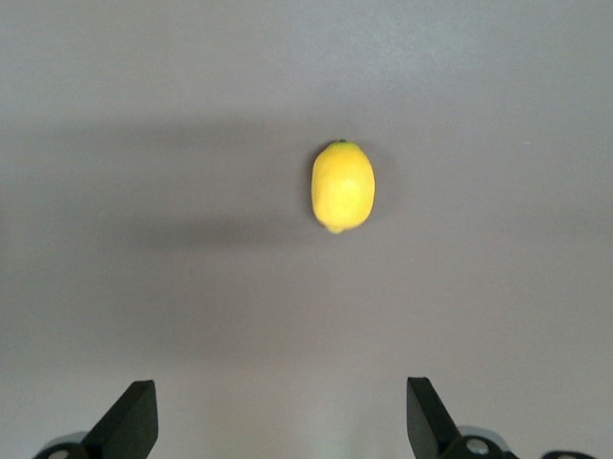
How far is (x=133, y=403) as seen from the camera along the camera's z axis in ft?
0.427

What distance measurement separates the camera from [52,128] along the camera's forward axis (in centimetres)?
42.4

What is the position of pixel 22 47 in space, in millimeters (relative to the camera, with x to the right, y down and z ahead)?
(-268, -172, 399)

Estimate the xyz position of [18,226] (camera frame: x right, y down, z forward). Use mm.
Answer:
(-314, -4, 461)

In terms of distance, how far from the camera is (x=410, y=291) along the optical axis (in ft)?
1.588

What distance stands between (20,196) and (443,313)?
0.485 meters

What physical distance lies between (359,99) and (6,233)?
1.333 ft

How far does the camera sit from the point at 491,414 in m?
0.540

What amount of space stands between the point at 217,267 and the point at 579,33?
0.430 metres

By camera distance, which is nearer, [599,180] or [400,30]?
[400,30]

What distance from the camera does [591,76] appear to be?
406 millimetres

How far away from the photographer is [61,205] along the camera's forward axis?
0.451 meters

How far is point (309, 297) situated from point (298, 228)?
8.4cm

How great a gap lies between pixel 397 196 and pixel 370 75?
0.414ft

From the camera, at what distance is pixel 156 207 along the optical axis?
452 millimetres

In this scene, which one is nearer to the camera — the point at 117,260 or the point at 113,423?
the point at 113,423

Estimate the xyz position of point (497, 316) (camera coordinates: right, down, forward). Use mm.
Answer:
(224, 102, 494)

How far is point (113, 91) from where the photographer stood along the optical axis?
0.412 m

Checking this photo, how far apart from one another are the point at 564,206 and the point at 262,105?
0.335 meters

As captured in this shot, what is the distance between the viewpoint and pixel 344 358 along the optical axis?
514 mm

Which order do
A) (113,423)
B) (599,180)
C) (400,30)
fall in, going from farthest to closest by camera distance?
1. (599,180)
2. (400,30)
3. (113,423)

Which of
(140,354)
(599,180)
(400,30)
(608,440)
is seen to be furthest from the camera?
(608,440)

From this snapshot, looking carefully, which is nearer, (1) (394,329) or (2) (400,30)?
(2) (400,30)
